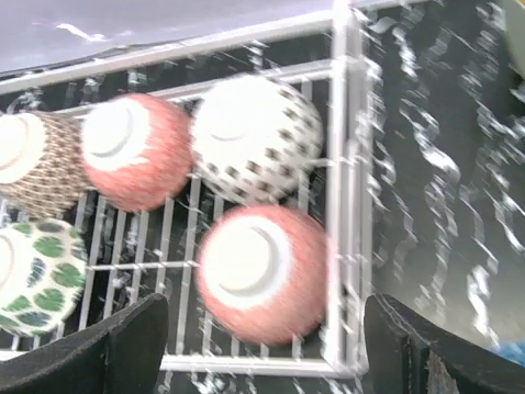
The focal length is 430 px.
What's the depth to the pink bowl at [263, 270]?
=> 300 millimetres
What's the depth to the brown-patterned bowl at [29, 150]?
=> 402 millimetres
Which way, and how far, should the hand shift sideways to be centered on the brown-patterned bowl at [29, 150]?
=> 233 millimetres to the left
Sideways, where's the pink bowl at [263, 270] compared to the fingertips?
=> 9 millimetres to the left
